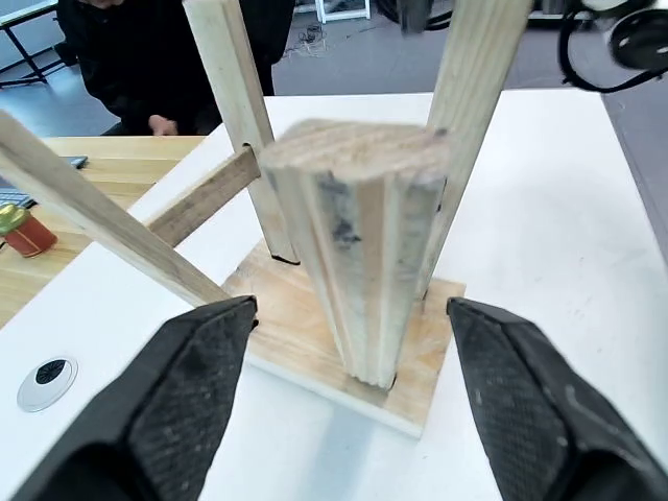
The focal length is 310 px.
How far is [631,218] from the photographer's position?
344mm

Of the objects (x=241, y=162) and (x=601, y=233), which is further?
(x=601, y=233)

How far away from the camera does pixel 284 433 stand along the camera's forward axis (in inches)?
9.97

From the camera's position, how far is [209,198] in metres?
0.192

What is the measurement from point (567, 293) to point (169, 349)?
0.341 m

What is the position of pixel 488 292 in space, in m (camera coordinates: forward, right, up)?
(0.314, 0.144, -0.018)

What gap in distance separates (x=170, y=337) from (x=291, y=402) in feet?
0.734

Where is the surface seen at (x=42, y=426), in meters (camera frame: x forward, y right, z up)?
(0.283, -0.274, -0.138)

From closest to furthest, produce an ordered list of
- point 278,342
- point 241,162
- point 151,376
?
1. point 151,376
2. point 241,162
3. point 278,342

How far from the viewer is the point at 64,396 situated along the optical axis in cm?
30.0

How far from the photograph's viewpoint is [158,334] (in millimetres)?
67

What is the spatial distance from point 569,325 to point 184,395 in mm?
317

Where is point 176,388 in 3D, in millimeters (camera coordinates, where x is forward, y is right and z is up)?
(59, -31, -21)

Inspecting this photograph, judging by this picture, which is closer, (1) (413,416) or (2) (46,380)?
(1) (413,416)

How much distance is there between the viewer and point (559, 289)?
303 millimetres

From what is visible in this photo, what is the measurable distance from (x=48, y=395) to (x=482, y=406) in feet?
1.312

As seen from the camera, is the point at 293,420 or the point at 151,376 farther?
the point at 293,420

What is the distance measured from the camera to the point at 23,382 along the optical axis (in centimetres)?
31.4

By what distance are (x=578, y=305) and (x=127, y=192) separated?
0.676 metres

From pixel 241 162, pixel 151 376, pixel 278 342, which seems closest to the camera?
pixel 151 376

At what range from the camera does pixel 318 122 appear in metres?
0.082

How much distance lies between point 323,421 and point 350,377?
44mm

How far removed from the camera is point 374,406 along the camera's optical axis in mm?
239
